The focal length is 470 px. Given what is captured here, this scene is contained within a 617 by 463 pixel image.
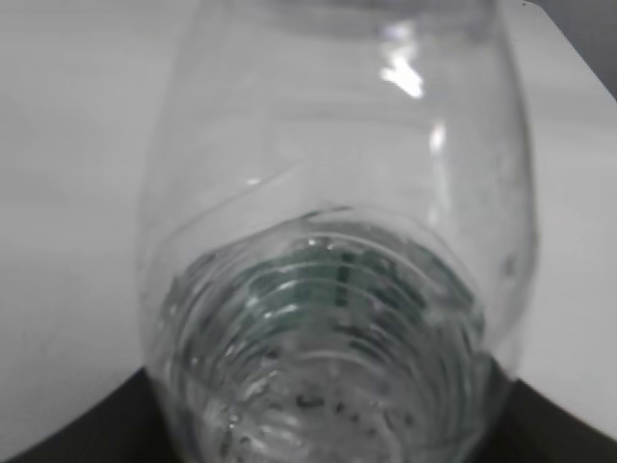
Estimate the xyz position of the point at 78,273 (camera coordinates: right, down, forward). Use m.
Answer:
(-0.085, 0.021, 0.177)

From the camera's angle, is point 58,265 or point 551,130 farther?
point 551,130

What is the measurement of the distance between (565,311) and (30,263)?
0.661 feet

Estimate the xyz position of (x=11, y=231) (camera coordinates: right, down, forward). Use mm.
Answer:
(-117, 6, 189)

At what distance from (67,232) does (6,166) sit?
0.06 meters

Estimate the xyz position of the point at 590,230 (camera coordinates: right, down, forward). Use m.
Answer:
(0.126, 0.006, 0.213)

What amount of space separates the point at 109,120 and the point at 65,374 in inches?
5.58

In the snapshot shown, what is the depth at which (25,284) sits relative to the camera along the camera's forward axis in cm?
17.2

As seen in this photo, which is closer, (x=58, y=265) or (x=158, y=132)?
(x=58, y=265)

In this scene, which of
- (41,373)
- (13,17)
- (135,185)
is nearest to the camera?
(41,373)

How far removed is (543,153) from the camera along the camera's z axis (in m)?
0.25

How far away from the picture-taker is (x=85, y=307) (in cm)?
16.7

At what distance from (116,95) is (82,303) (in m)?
0.14

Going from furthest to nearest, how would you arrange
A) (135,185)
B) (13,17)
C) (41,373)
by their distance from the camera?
(13,17) > (135,185) > (41,373)

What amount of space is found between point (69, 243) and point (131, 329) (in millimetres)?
50

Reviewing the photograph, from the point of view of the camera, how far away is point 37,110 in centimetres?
24.8

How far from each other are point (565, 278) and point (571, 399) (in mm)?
54

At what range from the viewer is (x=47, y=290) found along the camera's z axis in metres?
0.17

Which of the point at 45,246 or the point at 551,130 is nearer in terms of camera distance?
the point at 45,246

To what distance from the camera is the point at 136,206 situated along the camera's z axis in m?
0.20

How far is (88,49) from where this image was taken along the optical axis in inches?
11.67

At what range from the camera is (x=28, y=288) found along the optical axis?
0.17m

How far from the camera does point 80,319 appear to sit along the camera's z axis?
6.43 inches
